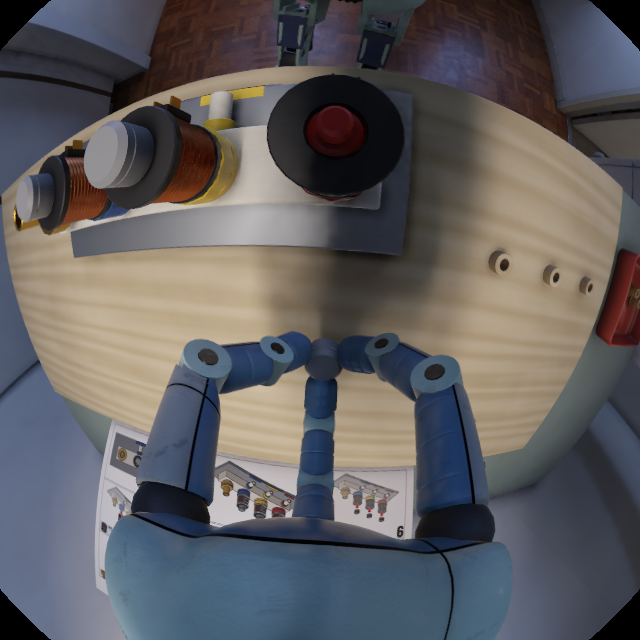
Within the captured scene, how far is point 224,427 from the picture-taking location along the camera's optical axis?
0.228 metres

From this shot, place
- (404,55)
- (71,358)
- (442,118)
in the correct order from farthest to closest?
1. (404,55)
2. (71,358)
3. (442,118)

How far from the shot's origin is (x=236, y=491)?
0.763 feet

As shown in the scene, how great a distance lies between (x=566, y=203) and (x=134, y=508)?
0.279 meters

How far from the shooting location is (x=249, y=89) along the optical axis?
0.097 metres

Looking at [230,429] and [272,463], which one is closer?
[230,429]

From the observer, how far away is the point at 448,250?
143mm

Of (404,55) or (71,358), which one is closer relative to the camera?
(71,358)

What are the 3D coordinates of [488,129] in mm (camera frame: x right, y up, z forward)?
(109, 123, 103)

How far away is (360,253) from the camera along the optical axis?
0.148 metres

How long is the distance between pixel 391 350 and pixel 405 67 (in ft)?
4.139

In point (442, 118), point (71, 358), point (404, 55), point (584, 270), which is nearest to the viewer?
point (442, 118)

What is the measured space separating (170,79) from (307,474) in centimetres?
153.9

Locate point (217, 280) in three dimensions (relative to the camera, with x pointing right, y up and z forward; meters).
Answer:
(-0.070, 0.027, 0.160)

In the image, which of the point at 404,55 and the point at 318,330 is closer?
the point at 318,330

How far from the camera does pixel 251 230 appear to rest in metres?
0.135

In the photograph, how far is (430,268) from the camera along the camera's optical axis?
0.489ft

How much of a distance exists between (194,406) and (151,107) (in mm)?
90

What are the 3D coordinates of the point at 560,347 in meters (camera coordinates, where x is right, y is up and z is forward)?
(0.239, -0.027, 0.169)

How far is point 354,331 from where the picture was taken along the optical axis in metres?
0.172

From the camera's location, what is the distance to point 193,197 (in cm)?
8.4

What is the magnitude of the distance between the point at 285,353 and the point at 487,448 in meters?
0.293

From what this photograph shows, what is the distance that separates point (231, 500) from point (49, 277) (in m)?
0.334
